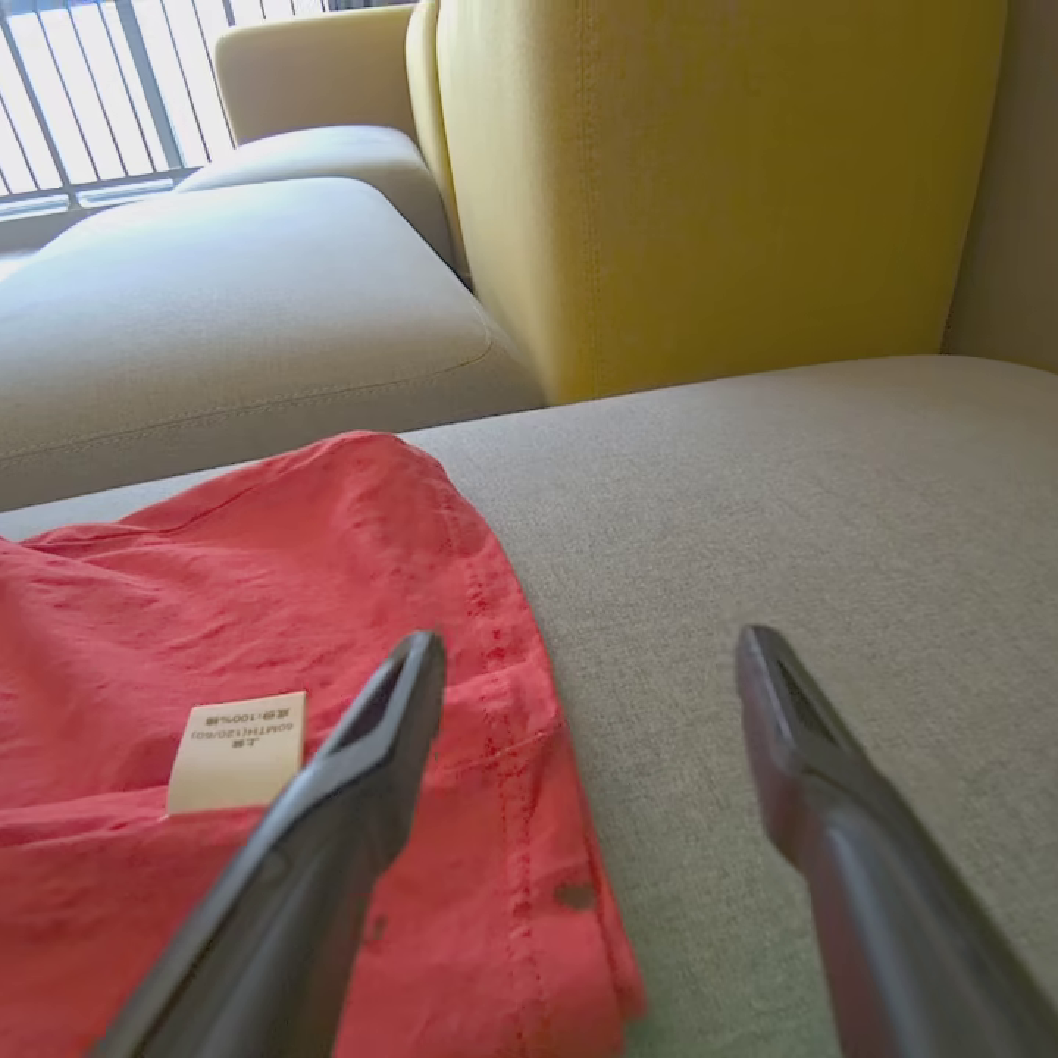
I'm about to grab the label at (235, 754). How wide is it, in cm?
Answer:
about 2.8 cm
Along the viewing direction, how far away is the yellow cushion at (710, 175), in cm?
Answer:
about 46.0 cm
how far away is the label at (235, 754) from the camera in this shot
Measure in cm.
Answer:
about 15.8 cm
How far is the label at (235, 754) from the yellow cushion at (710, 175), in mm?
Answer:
about 455 mm
